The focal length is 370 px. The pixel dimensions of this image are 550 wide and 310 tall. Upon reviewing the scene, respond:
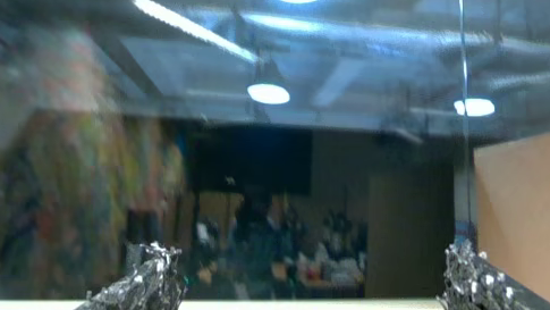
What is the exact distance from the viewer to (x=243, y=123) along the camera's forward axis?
1.143 metres

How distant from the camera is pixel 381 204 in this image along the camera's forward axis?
1.072 metres

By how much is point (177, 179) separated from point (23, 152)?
0.428 metres

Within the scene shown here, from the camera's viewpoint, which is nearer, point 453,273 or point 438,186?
point 453,273

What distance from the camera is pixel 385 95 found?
3.799 feet

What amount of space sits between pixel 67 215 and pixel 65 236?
5.9cm

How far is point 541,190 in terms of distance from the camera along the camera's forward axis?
687 mm

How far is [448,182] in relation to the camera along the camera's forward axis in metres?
1.039

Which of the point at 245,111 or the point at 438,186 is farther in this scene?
the point at 245,111

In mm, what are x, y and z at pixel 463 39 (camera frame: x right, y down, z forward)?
(623, -383, 1160)

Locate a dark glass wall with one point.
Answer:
(285,175)

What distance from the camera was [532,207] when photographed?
0.705m

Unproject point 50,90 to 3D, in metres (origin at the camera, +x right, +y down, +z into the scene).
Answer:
(-0.646, -0.188, 1.112)

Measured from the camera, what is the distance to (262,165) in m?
1.122

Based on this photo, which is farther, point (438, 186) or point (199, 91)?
point (199, 91)

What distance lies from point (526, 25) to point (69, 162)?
59.47 inches

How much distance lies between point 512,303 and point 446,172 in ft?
3.589

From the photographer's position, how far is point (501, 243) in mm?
774
